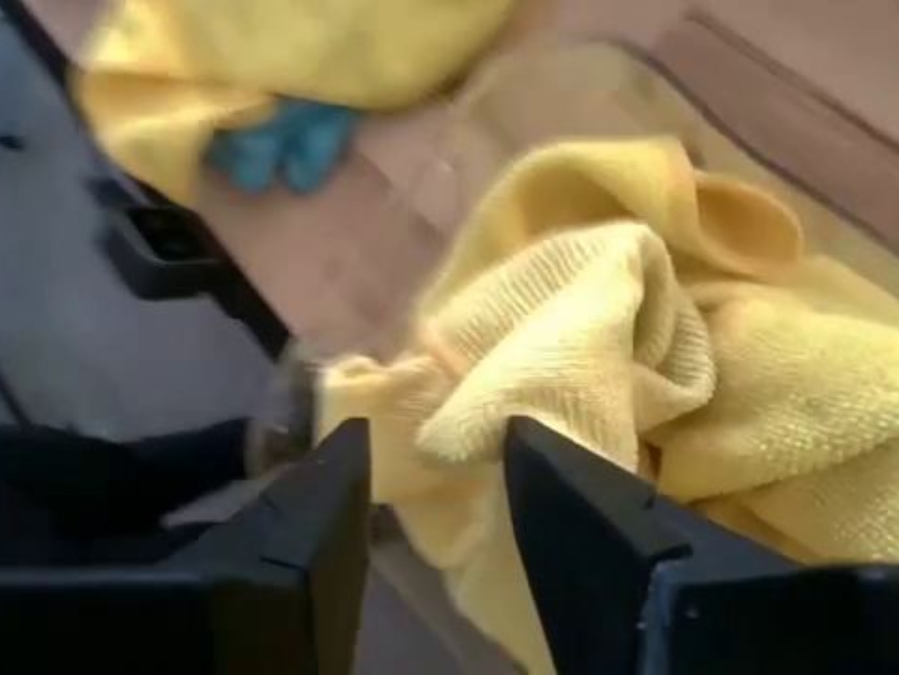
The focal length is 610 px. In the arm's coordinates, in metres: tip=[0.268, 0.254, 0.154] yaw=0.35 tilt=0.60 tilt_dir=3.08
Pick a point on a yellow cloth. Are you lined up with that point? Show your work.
Yellow cloth: pixel (609, 269)
Going straight down, the gripper lands at: (486, 420)
Offset right in the picture ≈ 0.014 m
Offset up in the picture ≈ 0.031 m
Picture right, in the arm's axes = (cos(yaw), sin(yaw)) = (cos(0.35), sin(0.35)) = (0.939, 0.343)
Picture up, in the arm's axes = (-sin(yaw), cos(yaw)) = (-0.343, 0.939)
Move = offset right × picture right + offset up × picture up = 0.014 × (0.939, 0.343) + 0.031 × (-0.343, 0.939) = (0.003, 0.034) m
Goal = tip + move = (0.268, 0.254) + (0.003, 0.034) = (0.271, 0.288) m
Length of the move = √(0.003² + 0.034²) = 0.034 m
Lined up (within 0.02 m)? 0.034 ≥ 0.02, so no
